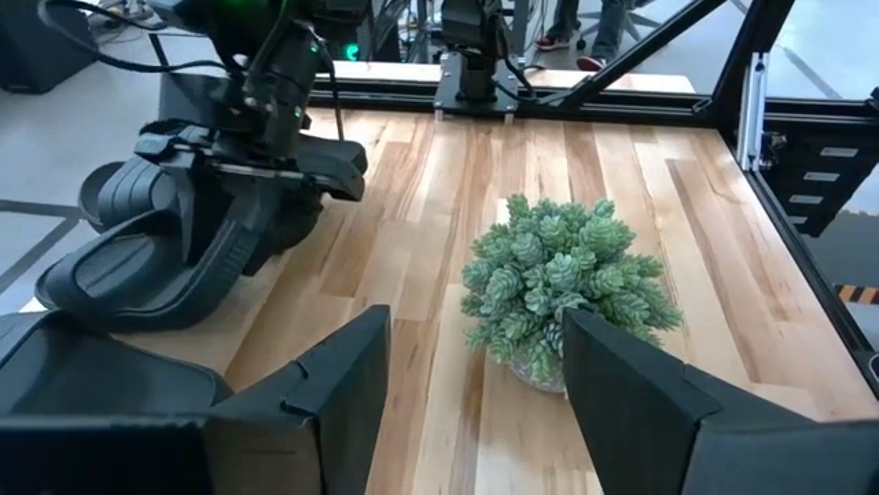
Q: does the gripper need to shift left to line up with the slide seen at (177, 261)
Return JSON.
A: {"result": true}
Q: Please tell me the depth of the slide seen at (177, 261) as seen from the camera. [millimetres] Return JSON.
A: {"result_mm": 382}
